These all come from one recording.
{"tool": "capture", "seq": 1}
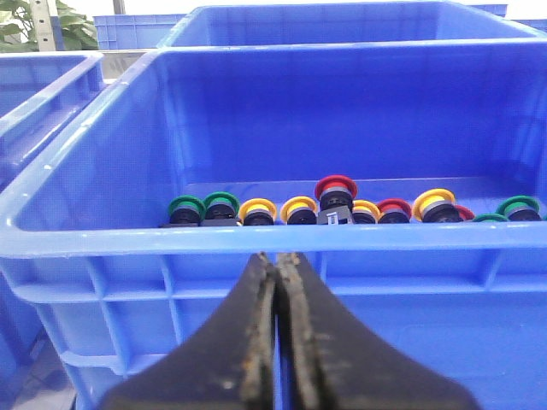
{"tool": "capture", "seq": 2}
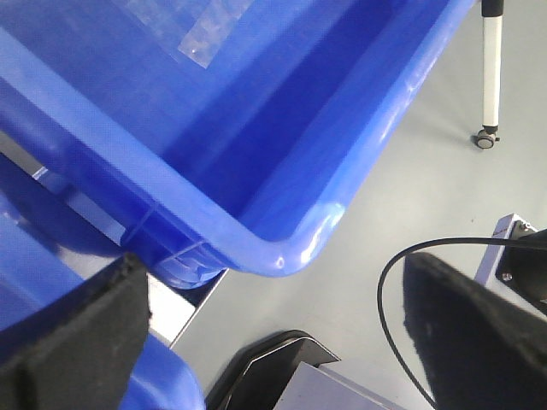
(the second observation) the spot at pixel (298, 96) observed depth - 410 millimetres
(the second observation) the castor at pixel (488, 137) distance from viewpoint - 1812 millimetres
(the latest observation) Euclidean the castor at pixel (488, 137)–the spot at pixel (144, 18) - 1781 millimetres
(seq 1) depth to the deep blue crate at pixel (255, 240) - 163 millimetres
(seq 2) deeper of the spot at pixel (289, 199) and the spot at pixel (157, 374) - The spot at pixel (289, 199)
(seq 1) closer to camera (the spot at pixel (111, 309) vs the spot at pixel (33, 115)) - The spot at pixel (111, 309)
